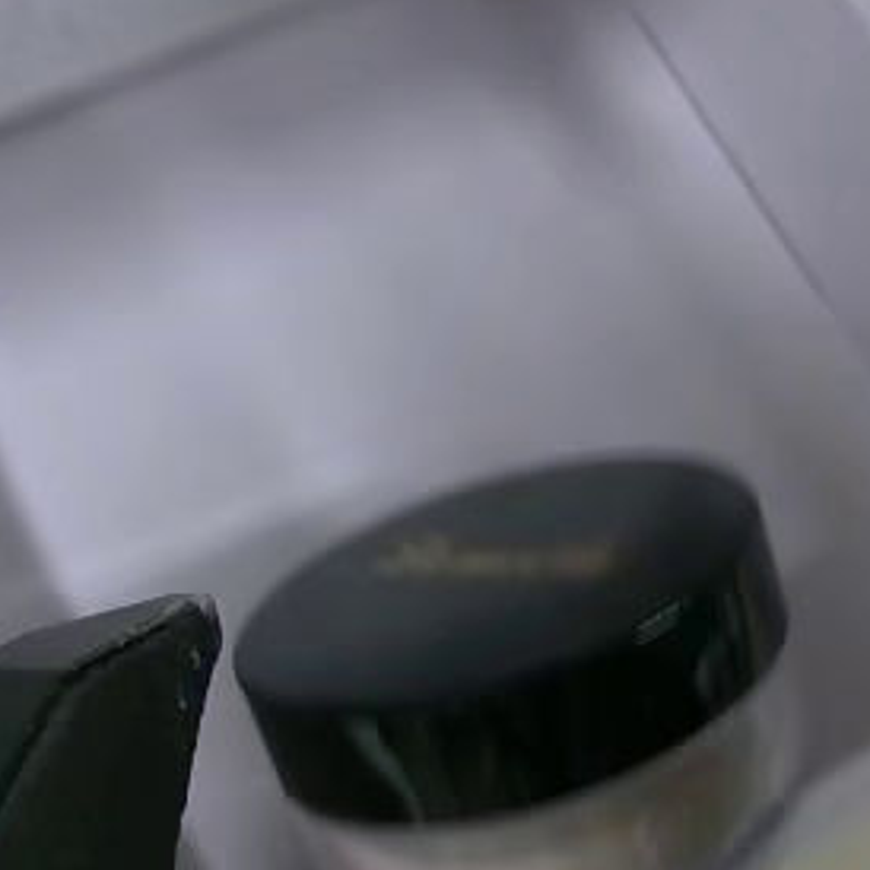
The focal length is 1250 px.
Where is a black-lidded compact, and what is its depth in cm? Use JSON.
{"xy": [519, 700], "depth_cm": 10.1}
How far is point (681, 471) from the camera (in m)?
0.128
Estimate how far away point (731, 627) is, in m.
0.107
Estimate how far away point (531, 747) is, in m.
0.102
